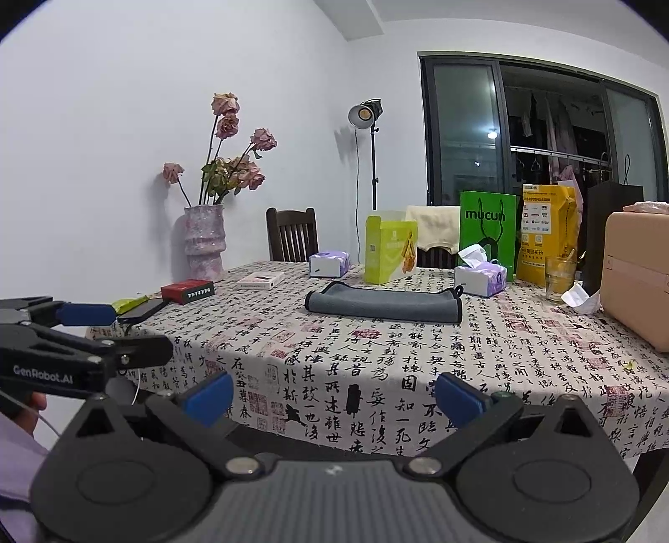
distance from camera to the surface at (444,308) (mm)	529
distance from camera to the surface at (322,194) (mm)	1874
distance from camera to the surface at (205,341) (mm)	477
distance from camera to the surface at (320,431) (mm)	407
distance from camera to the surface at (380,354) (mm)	424
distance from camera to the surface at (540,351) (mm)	393
